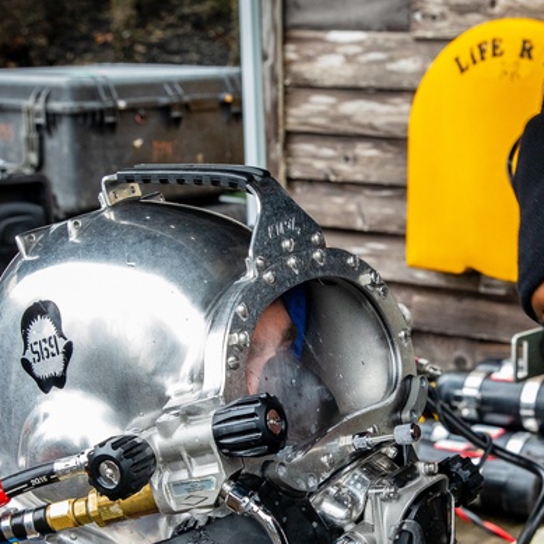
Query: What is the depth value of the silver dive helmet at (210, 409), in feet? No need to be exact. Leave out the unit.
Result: 5
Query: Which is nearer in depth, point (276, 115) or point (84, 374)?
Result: point (84, 374)
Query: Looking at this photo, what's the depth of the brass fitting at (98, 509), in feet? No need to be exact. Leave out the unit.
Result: 5
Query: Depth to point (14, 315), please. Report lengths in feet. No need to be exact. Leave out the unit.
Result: 5
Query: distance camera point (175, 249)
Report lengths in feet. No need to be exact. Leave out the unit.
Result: 5
